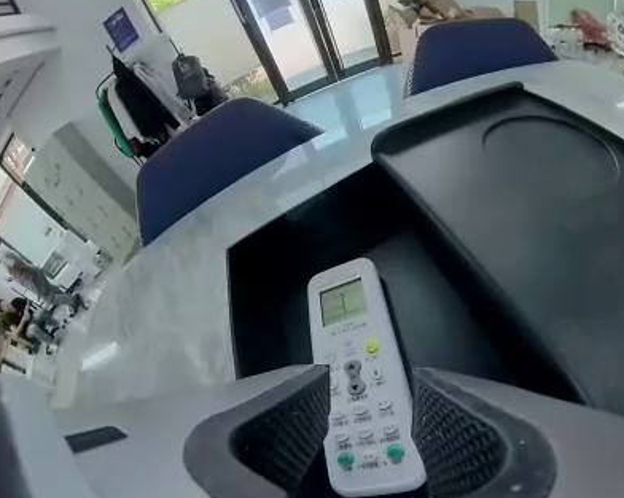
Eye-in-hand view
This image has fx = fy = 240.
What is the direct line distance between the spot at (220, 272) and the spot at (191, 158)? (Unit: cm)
28.1 cm
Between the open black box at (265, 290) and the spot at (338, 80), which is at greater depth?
The spot at (338, 80)
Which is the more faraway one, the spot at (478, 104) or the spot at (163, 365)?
The spot at (163, 365)
